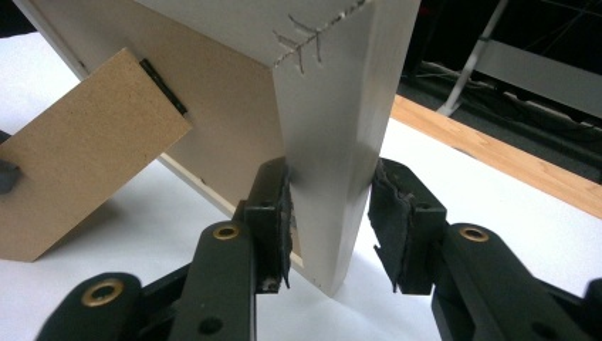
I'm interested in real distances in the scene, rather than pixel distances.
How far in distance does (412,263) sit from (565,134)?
2.104 meters

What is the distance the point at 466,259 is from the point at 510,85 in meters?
2.172

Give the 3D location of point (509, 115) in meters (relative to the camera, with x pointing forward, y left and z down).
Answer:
(1.688, -1.149, -0.299)

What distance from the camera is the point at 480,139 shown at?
40.4 centimetres

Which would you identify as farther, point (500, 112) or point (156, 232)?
point (500, 112)

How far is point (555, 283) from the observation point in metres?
0.236

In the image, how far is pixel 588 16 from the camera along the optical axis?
1.242m

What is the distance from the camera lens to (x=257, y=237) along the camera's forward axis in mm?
73

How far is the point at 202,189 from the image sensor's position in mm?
247

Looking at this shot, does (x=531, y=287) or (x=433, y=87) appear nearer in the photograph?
(x=531, y=287)

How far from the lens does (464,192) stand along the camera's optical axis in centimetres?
29.8

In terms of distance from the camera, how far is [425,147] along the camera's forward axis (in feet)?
1.128

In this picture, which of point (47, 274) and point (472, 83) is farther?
point (472, 83)

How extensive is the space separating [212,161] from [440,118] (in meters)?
0.345

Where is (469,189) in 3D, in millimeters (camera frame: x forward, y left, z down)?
(301, -165, 19)

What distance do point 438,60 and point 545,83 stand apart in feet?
1.898

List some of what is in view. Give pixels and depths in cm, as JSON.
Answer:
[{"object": "leg", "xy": [78, 185], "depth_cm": 18.3}]

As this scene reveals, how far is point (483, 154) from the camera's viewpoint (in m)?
0.381
